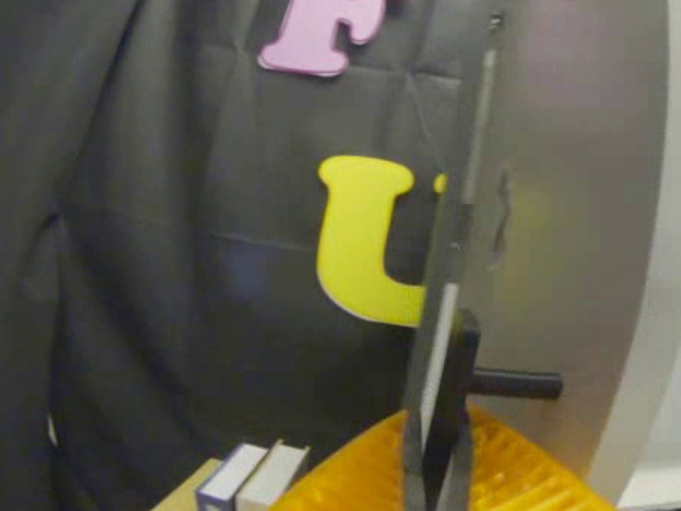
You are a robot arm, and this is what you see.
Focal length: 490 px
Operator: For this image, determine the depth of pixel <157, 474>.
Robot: roughly 34.9 in
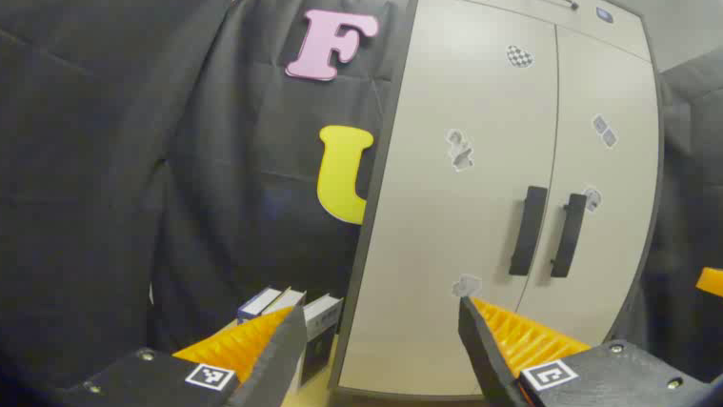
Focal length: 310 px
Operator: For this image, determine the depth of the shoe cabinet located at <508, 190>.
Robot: roughly 17.4 in
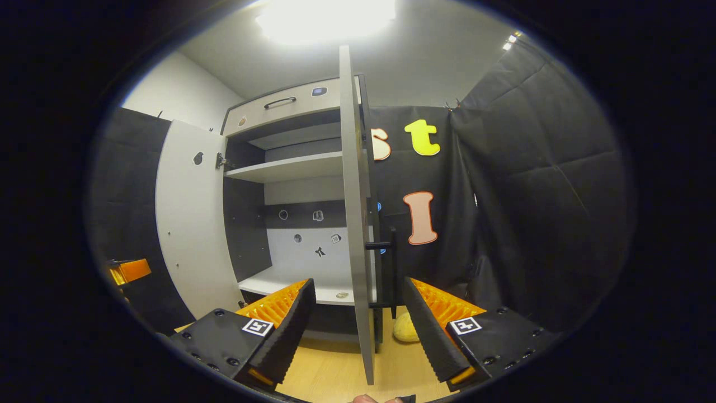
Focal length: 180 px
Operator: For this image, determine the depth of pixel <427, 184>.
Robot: roughly 34.6 in
